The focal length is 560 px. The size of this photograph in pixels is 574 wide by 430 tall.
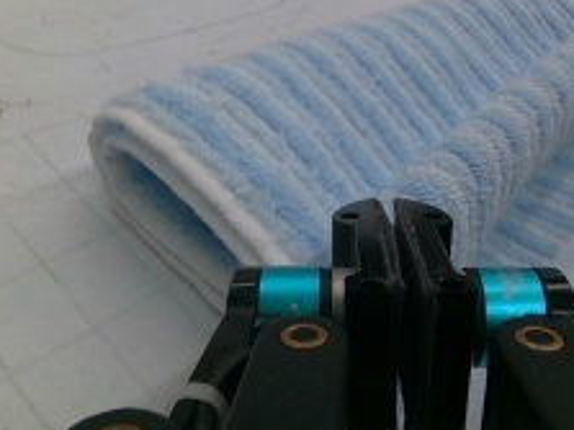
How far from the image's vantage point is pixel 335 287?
83 millimetres

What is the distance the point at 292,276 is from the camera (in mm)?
85

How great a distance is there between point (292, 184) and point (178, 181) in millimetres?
28

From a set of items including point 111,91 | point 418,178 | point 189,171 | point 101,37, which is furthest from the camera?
point 101,37

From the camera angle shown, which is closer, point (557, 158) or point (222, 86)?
point (222, 86)

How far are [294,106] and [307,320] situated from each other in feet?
0.331

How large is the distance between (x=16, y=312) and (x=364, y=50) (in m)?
0.128

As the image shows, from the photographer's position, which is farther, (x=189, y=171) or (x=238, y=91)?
(x=238, y=91)

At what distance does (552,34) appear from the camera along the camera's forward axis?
234mm

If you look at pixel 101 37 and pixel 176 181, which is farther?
pixel 101 37

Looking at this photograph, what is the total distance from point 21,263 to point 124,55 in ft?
0.345

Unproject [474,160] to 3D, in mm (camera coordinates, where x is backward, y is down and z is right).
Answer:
(-161, -16, 56)

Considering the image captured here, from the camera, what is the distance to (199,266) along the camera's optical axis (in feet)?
0.477

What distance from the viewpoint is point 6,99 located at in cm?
18.8

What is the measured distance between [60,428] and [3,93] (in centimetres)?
11.9

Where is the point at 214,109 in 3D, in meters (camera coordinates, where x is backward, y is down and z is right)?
(-0.149, -0.028, -0.018)

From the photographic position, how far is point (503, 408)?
6.7cm

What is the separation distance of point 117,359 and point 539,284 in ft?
0.312

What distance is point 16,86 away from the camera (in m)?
0.194

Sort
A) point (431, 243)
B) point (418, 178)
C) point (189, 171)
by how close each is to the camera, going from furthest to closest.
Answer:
point (418, 178), point (189, 171), point (431, 243)

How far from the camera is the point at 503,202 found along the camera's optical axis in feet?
0.562

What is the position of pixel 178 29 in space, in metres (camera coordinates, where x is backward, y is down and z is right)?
(-0.242, -0.079, -0.045)

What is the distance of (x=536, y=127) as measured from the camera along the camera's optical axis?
181 millimetres
